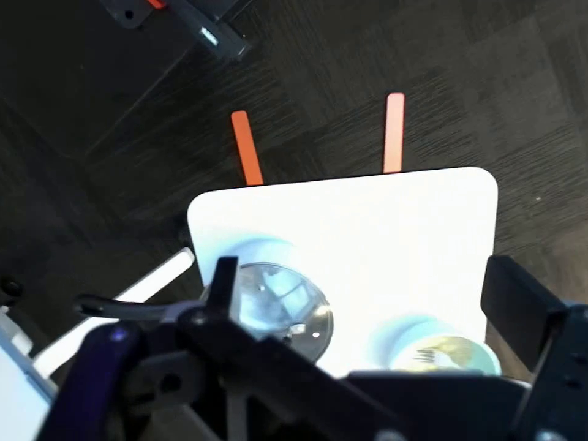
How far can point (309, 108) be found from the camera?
4.491 ft

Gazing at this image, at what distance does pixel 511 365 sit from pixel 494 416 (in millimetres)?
1635

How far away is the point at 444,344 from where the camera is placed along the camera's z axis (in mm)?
655

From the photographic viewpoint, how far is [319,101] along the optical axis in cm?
135.9

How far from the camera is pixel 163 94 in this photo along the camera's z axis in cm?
136.1

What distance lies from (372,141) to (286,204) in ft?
2.813

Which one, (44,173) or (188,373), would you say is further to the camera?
(44,173)

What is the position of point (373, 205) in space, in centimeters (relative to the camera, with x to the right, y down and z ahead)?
(10.8, -2.0, 61.5)

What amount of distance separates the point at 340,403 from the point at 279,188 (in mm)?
533

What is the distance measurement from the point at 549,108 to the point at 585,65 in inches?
5.54

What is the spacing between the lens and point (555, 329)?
11.3 cm

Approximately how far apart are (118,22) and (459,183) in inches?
17.64

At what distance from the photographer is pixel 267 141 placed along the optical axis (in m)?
1.413

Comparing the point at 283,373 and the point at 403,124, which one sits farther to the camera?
the point at 403,124

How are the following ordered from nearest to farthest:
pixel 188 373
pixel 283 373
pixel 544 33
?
pixel 283 373 → pixel 188 373 → pixel 544 33

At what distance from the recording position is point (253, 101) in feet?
4.481

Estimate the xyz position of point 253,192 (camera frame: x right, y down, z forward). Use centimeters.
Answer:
(-5.5, -3.9, 60.6)

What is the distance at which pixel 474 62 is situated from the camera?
130.3 cm

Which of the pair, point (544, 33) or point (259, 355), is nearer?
point (259, 355)

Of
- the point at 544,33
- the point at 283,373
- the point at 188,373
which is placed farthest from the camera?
the point at 544,33

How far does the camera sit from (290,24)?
1.273m

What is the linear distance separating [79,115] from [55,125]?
2.8 cm

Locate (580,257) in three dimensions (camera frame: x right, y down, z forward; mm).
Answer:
(925, 120, 1495)
